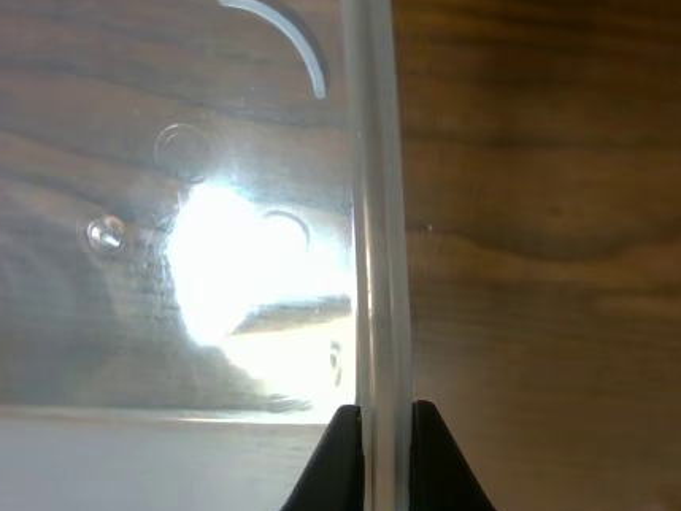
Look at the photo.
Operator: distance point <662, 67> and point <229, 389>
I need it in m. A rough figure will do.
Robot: 0.18 m
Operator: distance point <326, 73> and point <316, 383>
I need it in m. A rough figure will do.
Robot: 0.11 m
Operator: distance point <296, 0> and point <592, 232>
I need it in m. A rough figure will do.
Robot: 0.12 m
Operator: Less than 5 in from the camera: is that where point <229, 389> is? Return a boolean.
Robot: False
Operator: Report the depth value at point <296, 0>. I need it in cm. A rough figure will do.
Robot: 14 cm
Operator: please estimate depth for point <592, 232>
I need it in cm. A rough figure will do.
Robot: 16 cm
